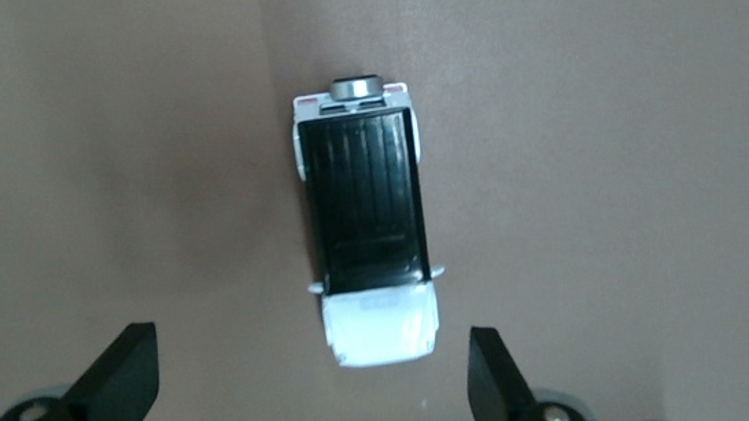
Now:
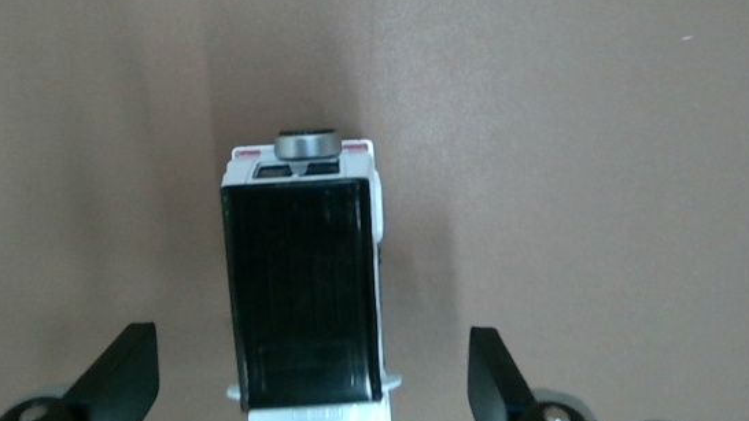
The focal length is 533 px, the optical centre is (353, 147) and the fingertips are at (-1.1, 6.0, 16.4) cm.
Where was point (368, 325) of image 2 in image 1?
[418, 223]
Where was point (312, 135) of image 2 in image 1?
[360, 79]
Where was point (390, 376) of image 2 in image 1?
[435, 266]
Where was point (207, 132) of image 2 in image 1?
[269, 89]
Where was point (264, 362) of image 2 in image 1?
[339, 256]
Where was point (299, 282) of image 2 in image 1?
[363, 186]
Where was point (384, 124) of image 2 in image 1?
[413, 70]
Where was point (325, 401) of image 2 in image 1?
[387, 286]
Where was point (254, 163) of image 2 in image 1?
[317, 105]
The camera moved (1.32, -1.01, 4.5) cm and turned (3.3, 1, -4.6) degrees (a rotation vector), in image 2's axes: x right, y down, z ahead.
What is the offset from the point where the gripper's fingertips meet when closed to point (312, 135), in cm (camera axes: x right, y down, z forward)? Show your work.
Same point in image 1: (360, 79)
Lens distortion: small
With the camera's turn undone = (360, 79) rotated by (-3.3, -1, 4.6) degrees = (355, 110)
Parallax in x = 355 - 312 = 43 px
Pixels from centre = 355 - 353 = 2 px
Depth = (focal length · move right - pixels from centre · move ahead) / parallax = (533 · 1.32 - 2 · 4.5) / 43 = (703.56 - 9) / 43 = 694.56 / 43 = 16.2 cm
Right of the camera = (x - centre x) · depth / focal length = (312 - 353) · 16.2 / 533 = -1.2 cm
Down from the camera = (y - centre y) · depth / focal length = (135 - 147) · 16.2 / 533 = -0.4 cm
Offset = (right, down, depth) - fingertips = (-1.2, -0.4, 16.2) - (-1.1, 6.0, 16.4) = (-0.1, -6.4, -0.2) cm
Between the fingers? no
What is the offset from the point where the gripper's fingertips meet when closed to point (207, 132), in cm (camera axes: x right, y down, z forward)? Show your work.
Same point in image 1: (269, 89)
Lens distortion: small
With the camera's turn undone = (269, 89) rotated by (-3.3, -1, 4.6) degrees = (264, 113)
Parallax in x = 264 - 207 = 57 px
Pixels from centre = 264 - 353 = -89 px
Depth = (focal length · move right - pixels from centre · move ahead) / parallax = (533 · 1.32 - (-89) · 4.5) / 57 = (703.56 - (-400.5)) / 57 = 1104.06 / 57 = 19.4 cm
Right of the camera = (x - centre x) · depth / focal length = (207 - 353) · 19.4 / 533 = -5.3 cm
Down from the camera = (y - centre y) · depth / focal length = (132 - 147) · 19.4 / 533 = -0.5 cm
Offset = (right, down, depth) - fingertips = (-5.3, -0.5, 19.4) - (-1.1, 6.0, 16.4) = (-4.2, -6.5, 3.0) cm
Between the fingers? no
